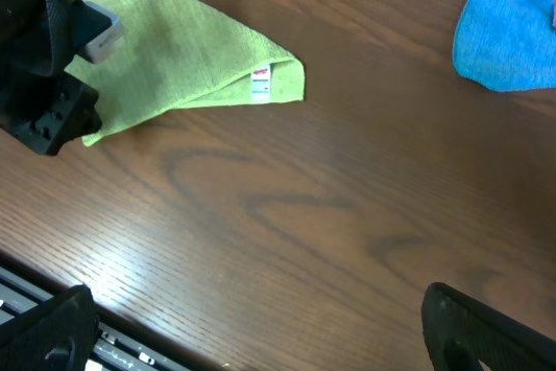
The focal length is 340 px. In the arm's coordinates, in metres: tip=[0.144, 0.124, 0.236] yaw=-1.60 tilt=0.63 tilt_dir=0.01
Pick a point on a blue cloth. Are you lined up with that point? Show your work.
Blue cloth: pixel (514, 53)
Going straight down, the gripper lands at: (261, 272)
Error right in the picture ≈ 0.274 m
Error up in the picture ≈ 0.233 m
Picture right, in the arm's axes = (cos(yaw), sin(yaw)) = (cos(-1.60), sin(-1.60)) = (-0.029, -1.000)
Picture up, in the arm's axes = (-sin(yaw), cos(yaw)) = (1.000, -0.029)
Move = error right · picture right + error up · picture up = 0.274 · (-0.029, -1.000) + 0.233 · (1.000, -0.029) = (0.225, -0.281) m
New position = tip + move = (0.144, 0.124) + (0.225, -0.281) = (0.369, -0.157) m
Length of the move = √(0.225² + (-0.281)²) = 0.360 m
Lined up (within 0.02 m)? 0.360 ≥ 0.02, so no
